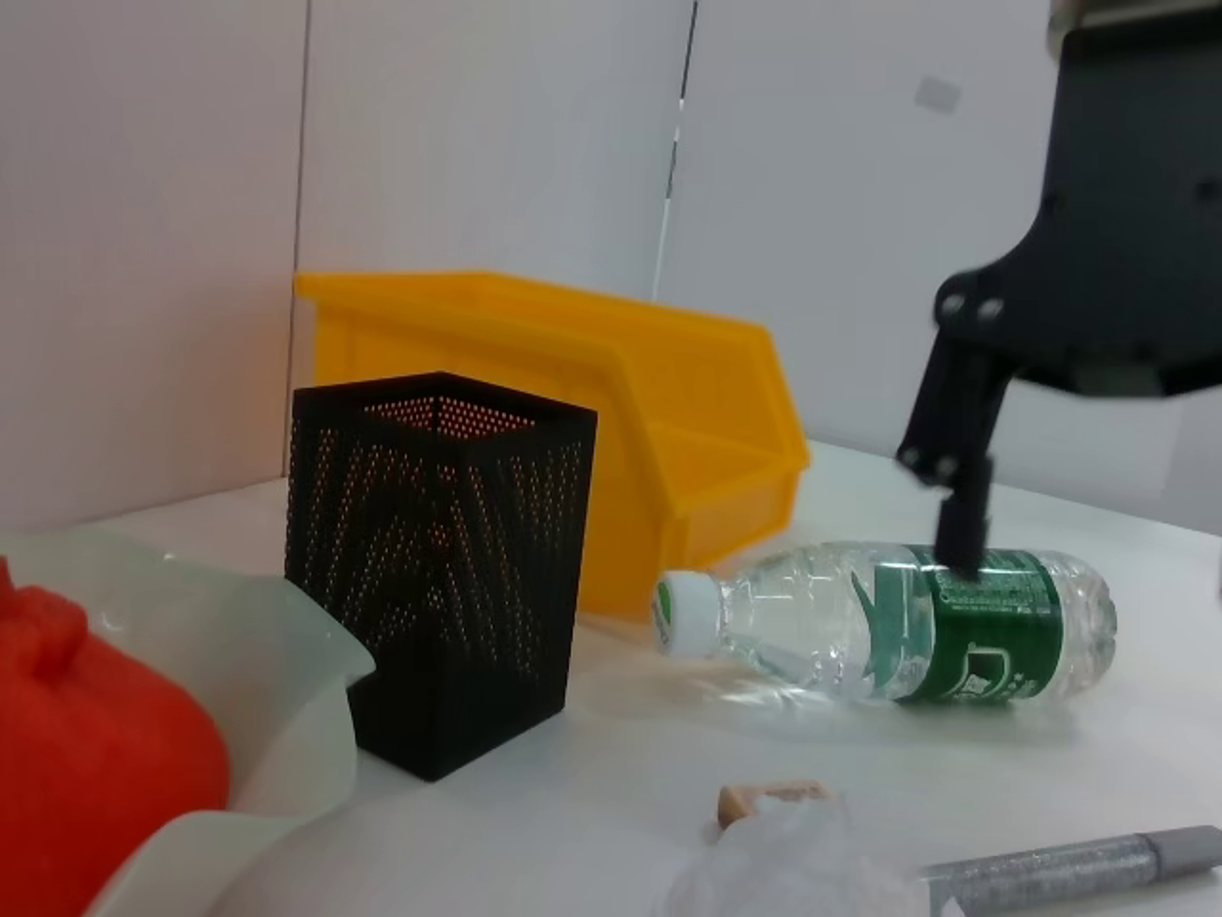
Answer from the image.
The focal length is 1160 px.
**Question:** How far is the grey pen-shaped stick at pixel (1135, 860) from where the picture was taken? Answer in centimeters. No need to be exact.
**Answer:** 35 cm

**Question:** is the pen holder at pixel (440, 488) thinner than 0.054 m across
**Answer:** no

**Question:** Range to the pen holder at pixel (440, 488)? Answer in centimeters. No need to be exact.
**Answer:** 34 cm

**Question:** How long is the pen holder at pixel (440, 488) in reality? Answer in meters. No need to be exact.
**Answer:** 0.14 m

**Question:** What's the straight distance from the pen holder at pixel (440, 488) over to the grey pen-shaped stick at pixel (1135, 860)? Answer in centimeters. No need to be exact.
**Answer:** 23 cm

